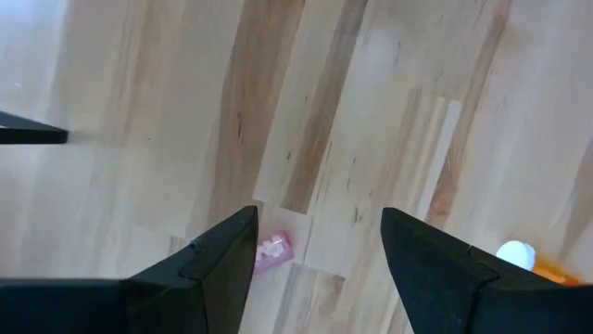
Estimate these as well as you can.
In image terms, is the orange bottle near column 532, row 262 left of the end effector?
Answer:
No
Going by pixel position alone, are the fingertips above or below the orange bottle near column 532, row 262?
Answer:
Above
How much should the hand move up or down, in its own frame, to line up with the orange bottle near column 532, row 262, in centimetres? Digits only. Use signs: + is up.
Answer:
-8.4
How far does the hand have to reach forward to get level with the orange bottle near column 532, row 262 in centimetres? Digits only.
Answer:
8.7
